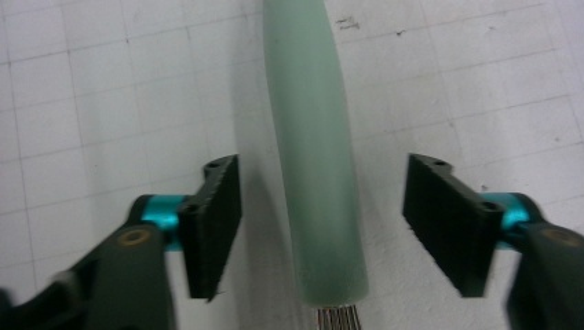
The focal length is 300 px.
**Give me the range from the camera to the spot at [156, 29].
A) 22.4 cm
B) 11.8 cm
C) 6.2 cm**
B)

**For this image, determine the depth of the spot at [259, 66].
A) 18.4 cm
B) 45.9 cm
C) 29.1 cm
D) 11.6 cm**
D)

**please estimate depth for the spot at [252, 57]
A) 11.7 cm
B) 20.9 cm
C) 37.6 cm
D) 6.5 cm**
A)

